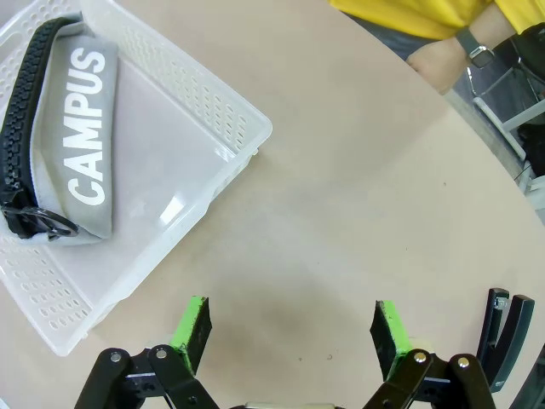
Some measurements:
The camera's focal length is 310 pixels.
**Question:** Please tell me whether the pouch located at <81, 145> or the surface at <510, 137> is farther from the camera.
**Answer:** the surface at <510, 137>

**Question:** Please tell me whether the watch located at <482, 56> or the basket located at <217, 112> is farther from the camera.
**Answer:** the watch

**Question:** Please tell me whether the surface at <144, 161> or the surface at <363, 37> is farther from the camera.
**Answer:** the surface at <363, 37>

**Question:** Calculate the distance from the black stapler located at <504, 336> to the watch located at <482, 56>. Use centimetres.
**Answer:** approximately 35.2 centimetres

**Question:** In this picture, how far from the camera is the black stapler located at <504, 336>? Use centimetres.
**Answer:** approximately 24.3 centimetres

**Question:** Using depth, how far is the basket located at <217, 112> from the pouch located at <81, 145>? Use centimetres.
**Answer:** approximately 13.3 centimetres

**Question:** What distance is the surface at <372, 220> from the camera at? Use centimetres.
**Answer:** approximately 27.9 centimetres

